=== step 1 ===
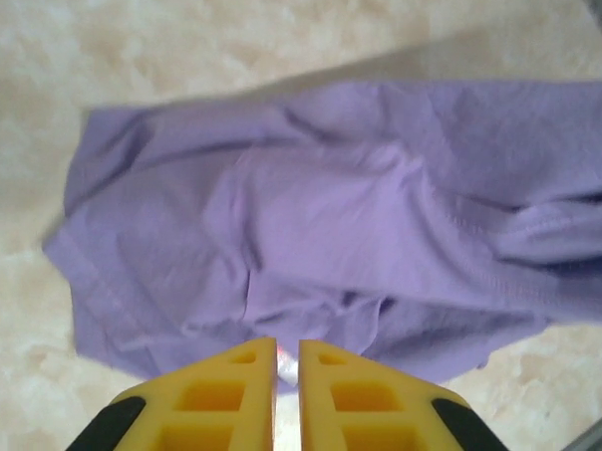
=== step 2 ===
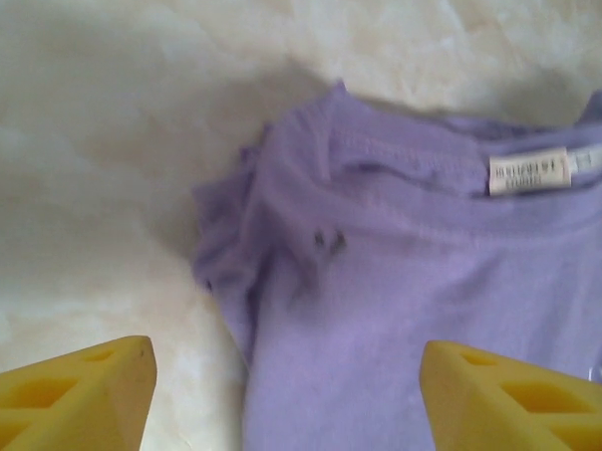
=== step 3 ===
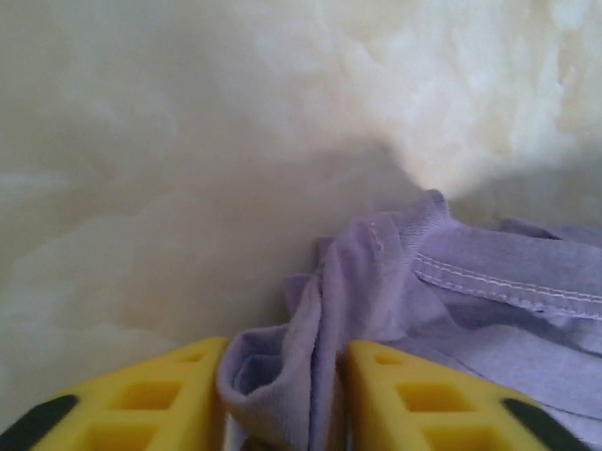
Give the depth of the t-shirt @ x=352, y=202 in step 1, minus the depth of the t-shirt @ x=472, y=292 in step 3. 14.8 centimeters
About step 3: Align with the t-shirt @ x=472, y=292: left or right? right
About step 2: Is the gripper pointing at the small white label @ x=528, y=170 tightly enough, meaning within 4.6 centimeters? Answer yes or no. no
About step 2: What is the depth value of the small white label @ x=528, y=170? 18.3 centimeters
